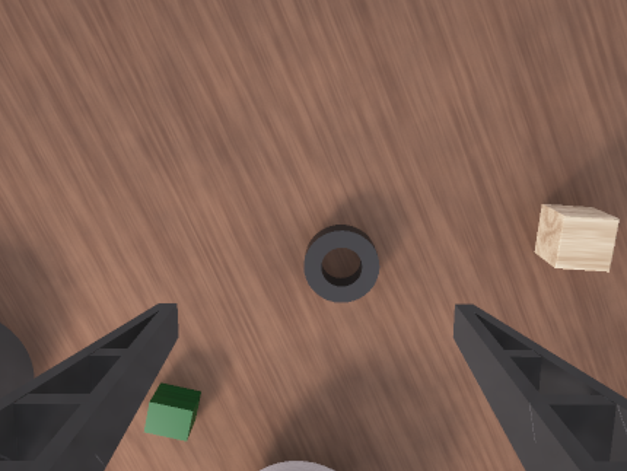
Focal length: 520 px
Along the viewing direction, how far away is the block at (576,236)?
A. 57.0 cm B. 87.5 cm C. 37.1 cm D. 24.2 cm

C

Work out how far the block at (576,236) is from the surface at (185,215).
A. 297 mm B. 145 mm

A

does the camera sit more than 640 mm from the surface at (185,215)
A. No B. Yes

A

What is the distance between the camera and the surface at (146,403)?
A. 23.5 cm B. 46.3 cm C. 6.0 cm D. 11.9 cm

B

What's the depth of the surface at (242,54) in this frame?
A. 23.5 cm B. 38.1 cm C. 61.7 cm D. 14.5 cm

B

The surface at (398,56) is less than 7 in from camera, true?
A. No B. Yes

A

